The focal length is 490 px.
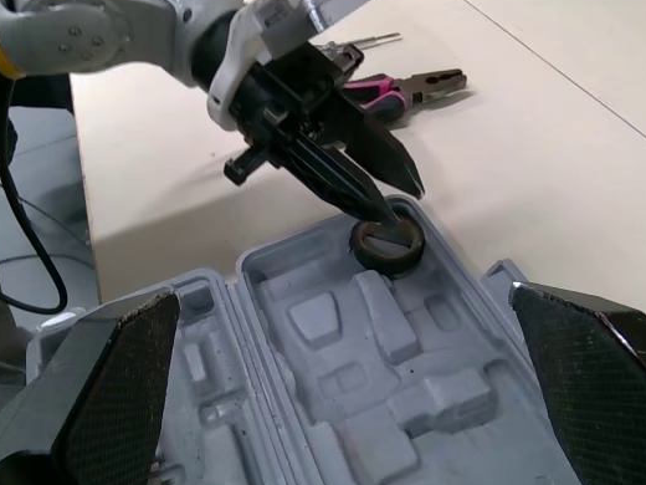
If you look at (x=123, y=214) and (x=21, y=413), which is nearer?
(x=21, y=413)

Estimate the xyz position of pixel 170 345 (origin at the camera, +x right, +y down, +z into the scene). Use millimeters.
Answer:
(-31, 21, 96)

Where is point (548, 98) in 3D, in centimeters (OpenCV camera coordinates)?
(17.7, -11.3, 39.0)

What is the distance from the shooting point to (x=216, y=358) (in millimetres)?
268

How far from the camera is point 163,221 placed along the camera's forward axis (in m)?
0.353

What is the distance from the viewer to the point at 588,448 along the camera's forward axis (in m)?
0.078

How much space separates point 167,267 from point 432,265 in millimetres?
174

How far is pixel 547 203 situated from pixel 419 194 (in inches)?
3.61

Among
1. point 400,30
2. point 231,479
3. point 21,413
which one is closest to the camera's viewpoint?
point 21,413

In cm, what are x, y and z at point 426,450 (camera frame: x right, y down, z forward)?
(5.0, 10.0, 23.0)

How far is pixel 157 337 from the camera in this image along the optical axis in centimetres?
8.8

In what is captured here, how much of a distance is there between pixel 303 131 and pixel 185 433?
0.555 ft

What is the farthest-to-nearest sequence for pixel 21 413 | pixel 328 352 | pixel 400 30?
pixel 400 30, pixel 328 352, pixel 21 413

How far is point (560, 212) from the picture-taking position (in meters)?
0.316

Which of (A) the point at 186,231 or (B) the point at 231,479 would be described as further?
(A) the point at 186,231

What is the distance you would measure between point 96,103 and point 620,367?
48.9cm

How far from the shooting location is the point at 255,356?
10.19 inches

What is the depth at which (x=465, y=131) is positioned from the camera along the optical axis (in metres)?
0.376

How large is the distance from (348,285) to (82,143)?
285mm

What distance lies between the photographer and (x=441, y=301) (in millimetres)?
279

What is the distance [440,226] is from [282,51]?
0.498 ft

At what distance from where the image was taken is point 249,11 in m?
0.219

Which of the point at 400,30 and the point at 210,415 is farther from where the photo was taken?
the point at 400,30
